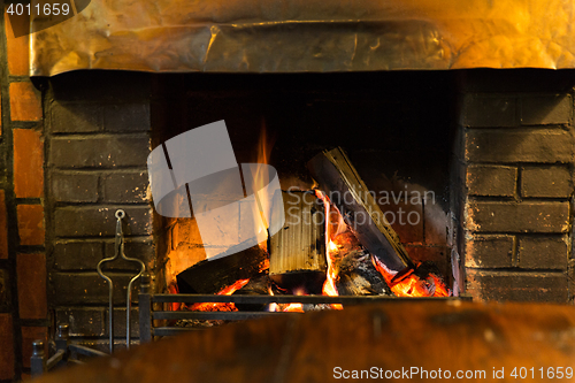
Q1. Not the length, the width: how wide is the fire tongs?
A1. Close to 0.3 ft.

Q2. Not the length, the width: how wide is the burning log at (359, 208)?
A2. Close to 0.3 ft.

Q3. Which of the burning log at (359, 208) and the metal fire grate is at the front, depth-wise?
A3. Should be the metal fire grate.

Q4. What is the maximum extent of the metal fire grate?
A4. Around 2.3 ft long.

